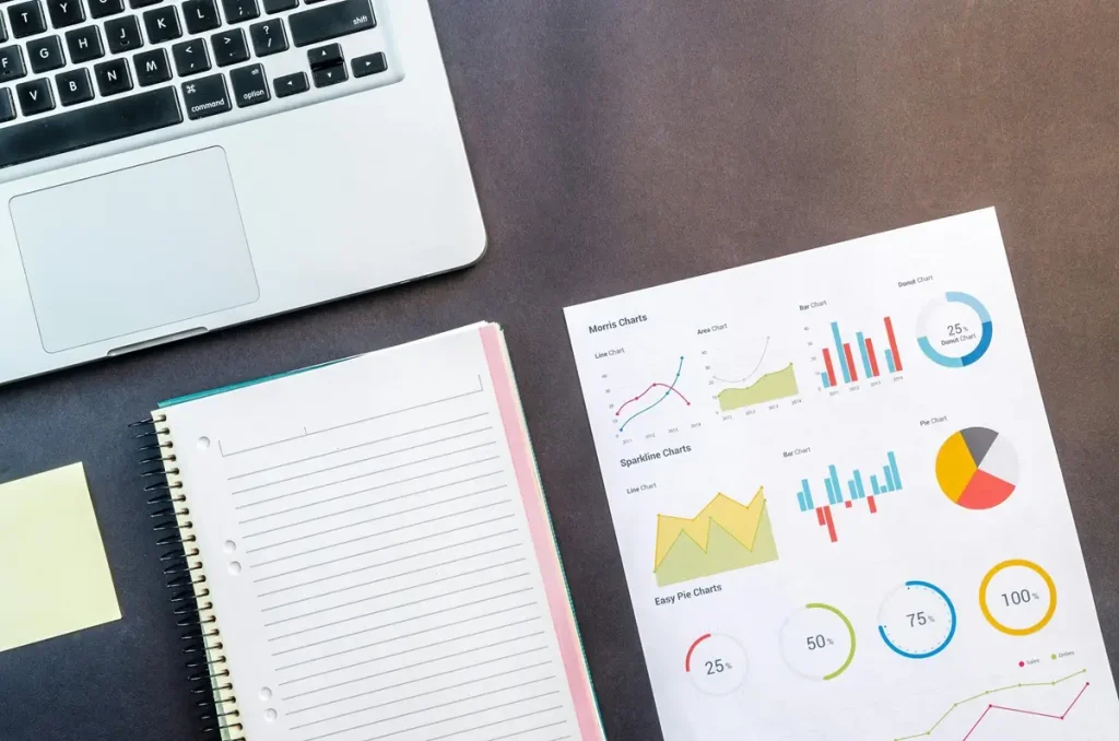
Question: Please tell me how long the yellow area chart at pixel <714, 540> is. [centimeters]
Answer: I make the yellow area chart at pixel <714, 540> about 5.7cm.

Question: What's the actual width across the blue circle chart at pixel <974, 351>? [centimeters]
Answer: It's about 3.6cm across.

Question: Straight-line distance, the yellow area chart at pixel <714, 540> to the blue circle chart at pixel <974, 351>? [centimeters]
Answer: Looks like 15.2cm.

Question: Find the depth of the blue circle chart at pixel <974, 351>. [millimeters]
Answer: I'd estimate 521mm.

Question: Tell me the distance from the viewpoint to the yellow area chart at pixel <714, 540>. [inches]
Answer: That's 20.5in.

